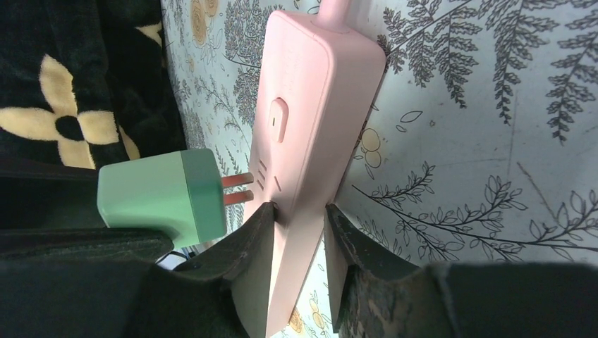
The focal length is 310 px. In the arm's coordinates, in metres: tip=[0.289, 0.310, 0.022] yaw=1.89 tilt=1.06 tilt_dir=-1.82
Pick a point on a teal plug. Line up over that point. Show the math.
Teal plug: pixel (161, 193)
Where the gripper would land: (328, 200)
Gap right in the picture ≈ -0.006 m
Gap up in the picture ≈ 0.023 m
Picture right, in the arm's axes = (cos(yaw), sin(yaw)) = (cos(1.89), sin(1.89)) = (-0.314, 0.949)
Picture up, in the arm's axes = (-sin(yaw), cos(yaw)) = (-0.949, -0.314)
Move = gap right × picture right + gap up × picture up = -0.006 × (-0.314, 0.949) + 0.023 × (-0.949, -0.314) = (-0.020, -0.013) m
Target = tip + move = (0.289, 0.310) + (-0.020, -0.013) = (0.269, 0.297) m
Length of the move = √((-0.020)² + (-0.013)²) = 0.024 m
Lined up before the move (within 0.02 m)? 0.024 ≥ 0.02, so no
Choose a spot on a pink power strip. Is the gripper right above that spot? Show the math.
Pink power strip: pixel (322, 61)
Where the gripper would land: (328, 200)
Gap right in the picture ≈ 0.030 m
Gap up in the picture ≈ 0.070 m
Picture right, in the arm's axes = (cos(yaw), sin(yaw)) = (cos(1.89), sin(1.89)) = (-0.314, 0.949)
Picture up, in the arm's axes = (-sin(yaw), cos(yaw)) = (-0.949, -0.314)
Move = gap right × picture right + gap up × picture up = 0.030 × (-0.314, 0.949) + 0.070 × (-0.949, -0.314) = (-0.076, 0.006) m
Target = tip + move = (0.289, 0.310) + (-0.076, 0.006) = (0.213, 0.316) m
Length of the move = √((-0.076)² + 0.006²) = 0.076 m
Lined up (within 0.02 m)? 0.076 ≥ 0.02, so no
